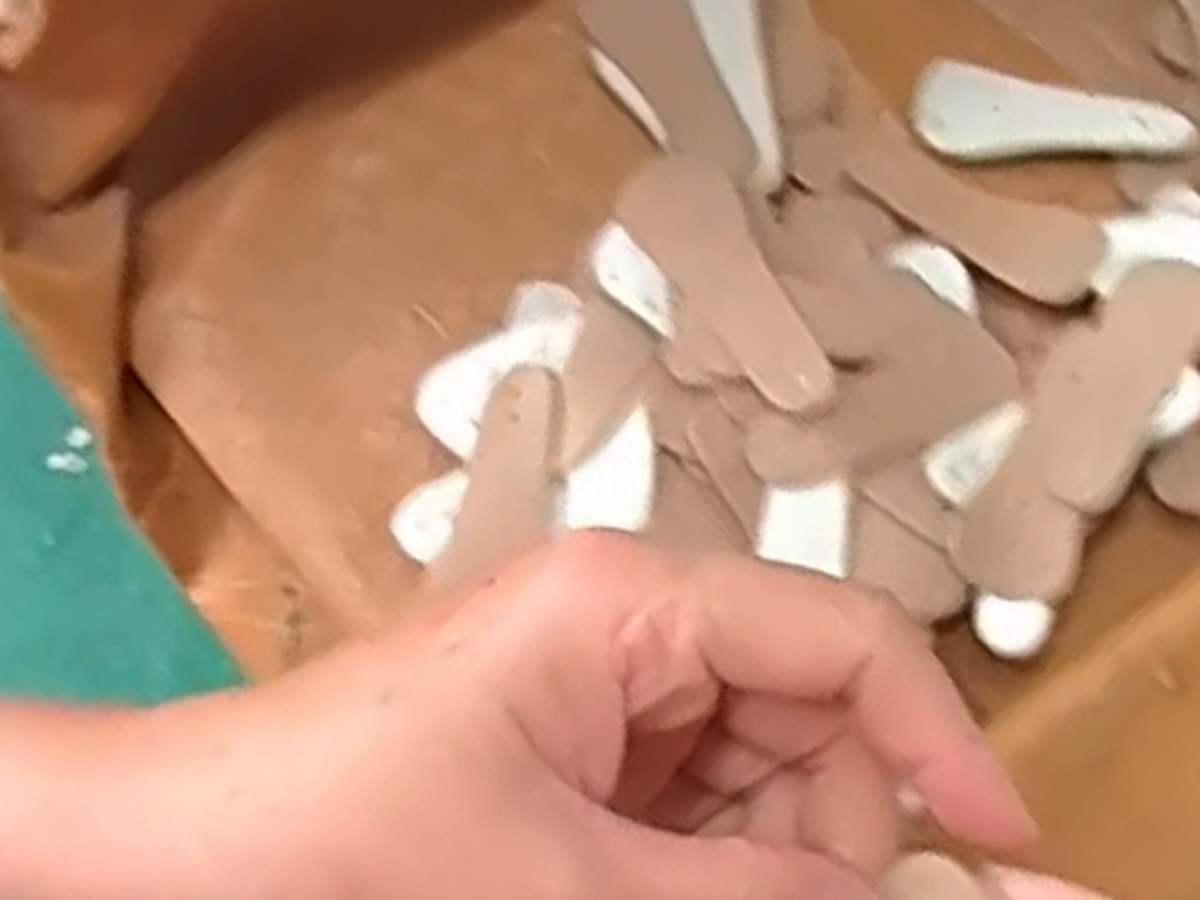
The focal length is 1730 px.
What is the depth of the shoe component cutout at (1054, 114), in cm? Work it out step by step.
Edges: (914, 90), (1197, 149)
Actual span ≈ 6.5 cm
Apparent span = √((1197 − 914)² + (149 − 90)²) = 289 px
Depth = focal length × actual span / apparent span = 1730 × 6.5 / 289 = 38.9 cm
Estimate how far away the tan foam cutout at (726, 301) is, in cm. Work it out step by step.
Edges: (648, 163), (823, 407)
Actual span ≈ 6.1 cm
Apparent span = √((823 − 648)² + (407 − 163)²) = 300 px
Depth = focal length × actual span / apparent span = 1730 × 6.1 / 300 = 35.2 cm
